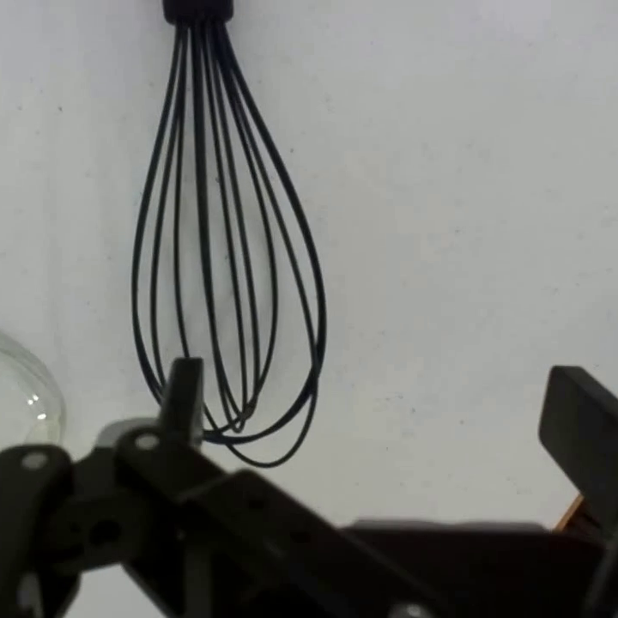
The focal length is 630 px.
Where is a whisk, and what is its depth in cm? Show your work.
Location: (207, 82)
Edges: (136, 233), (310, 233)
Apparent span = 310 − 136 = 174 px
Real span ≈ 6.2 cm
Distance from the camera = focal length × real span / apparent span = 630 × 6.2 / 174 = 22.4 cm
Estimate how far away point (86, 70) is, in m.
0.211
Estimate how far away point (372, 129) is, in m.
0.221
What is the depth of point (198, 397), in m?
0.136
